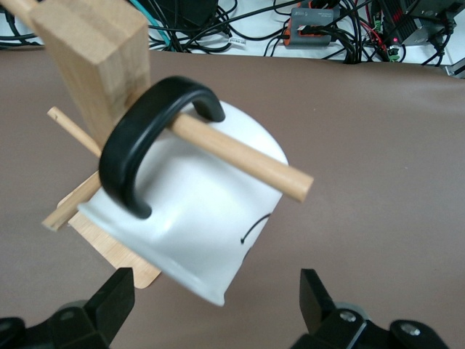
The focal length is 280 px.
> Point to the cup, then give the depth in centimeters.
(211,211), 12.9 cm
